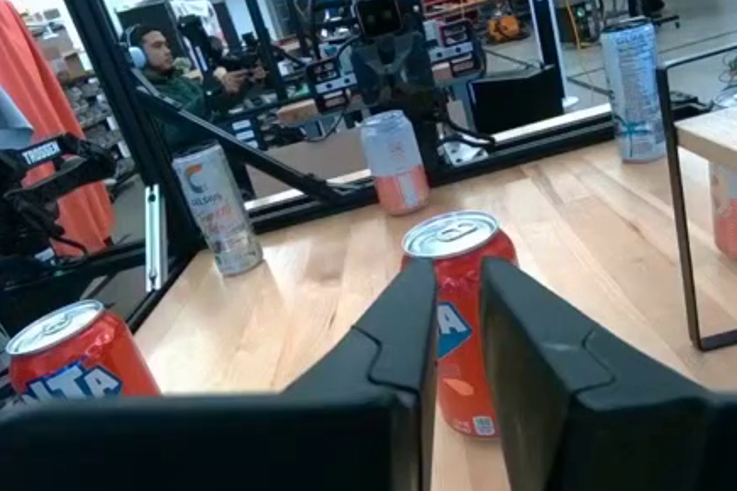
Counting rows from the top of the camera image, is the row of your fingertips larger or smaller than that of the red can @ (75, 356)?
The row number is smaller for the fingertips.
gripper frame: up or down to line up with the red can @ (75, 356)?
In the gripper's frame, pointing straight at the red can @ (75, 356) requires the gripper to move down.
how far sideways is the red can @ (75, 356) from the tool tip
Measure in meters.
0.197m left to line up with the red can @ (75, 356).
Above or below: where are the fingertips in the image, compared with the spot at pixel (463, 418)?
In the image, the fingertips are above the spot at pixel (463, 418).
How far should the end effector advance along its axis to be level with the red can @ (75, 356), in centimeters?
Roughly 16.2cm ahead of the tips.
